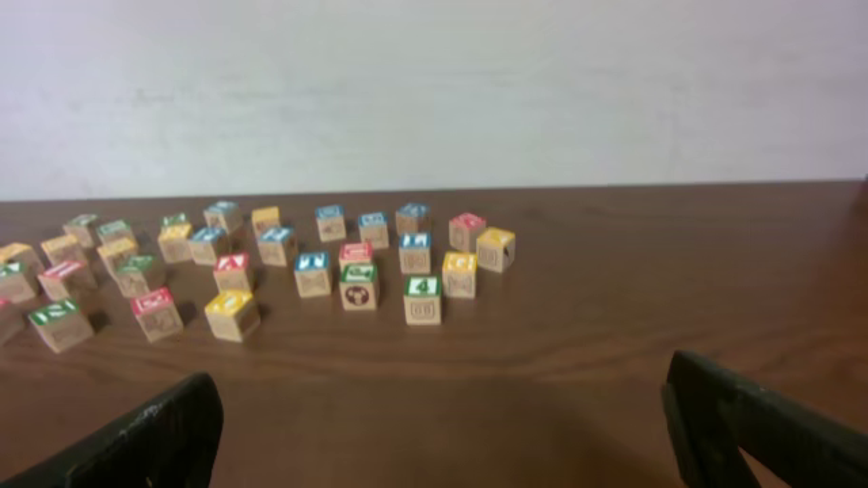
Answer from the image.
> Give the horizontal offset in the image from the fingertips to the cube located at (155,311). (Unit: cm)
23 cm left
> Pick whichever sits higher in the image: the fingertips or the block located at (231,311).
the block located at (231,311)
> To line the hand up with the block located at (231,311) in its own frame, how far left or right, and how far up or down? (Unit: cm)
16 cm left, 13 cm down
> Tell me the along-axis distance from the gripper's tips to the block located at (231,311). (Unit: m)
0.23 m
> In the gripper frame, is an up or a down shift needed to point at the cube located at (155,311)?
down
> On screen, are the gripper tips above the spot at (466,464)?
yes
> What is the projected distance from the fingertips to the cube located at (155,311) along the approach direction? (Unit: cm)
24 cm
